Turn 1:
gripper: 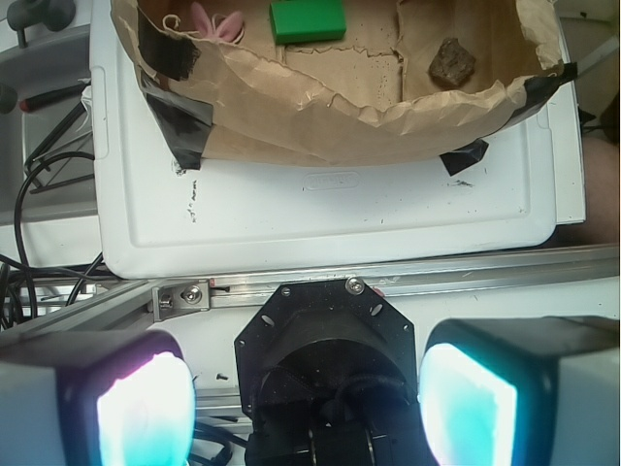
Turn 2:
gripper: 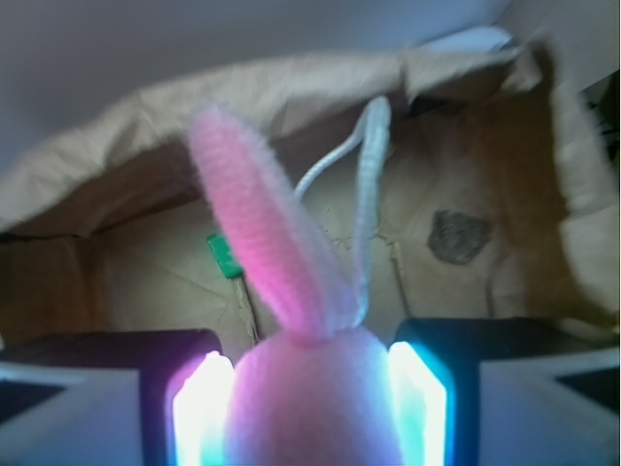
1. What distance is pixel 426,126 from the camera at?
around 21.0cm
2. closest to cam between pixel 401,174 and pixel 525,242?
pixel 525,242
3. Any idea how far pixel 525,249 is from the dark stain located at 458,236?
around 3.8cm
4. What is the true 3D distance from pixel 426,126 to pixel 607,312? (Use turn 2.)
around 15.0cm
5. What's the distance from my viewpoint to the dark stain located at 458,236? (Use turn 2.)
around 19.2cm
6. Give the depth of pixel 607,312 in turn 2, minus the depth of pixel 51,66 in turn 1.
-17.2cm
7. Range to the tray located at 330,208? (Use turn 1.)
around 27.2cm
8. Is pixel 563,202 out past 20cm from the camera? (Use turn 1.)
yes
